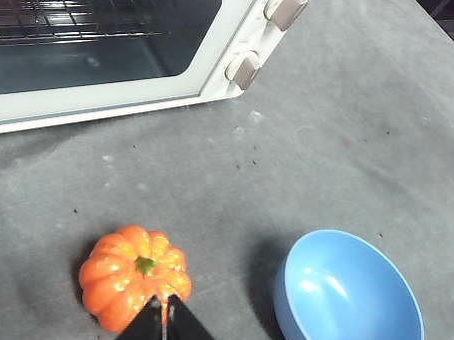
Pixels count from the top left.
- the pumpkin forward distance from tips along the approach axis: 19 cm.
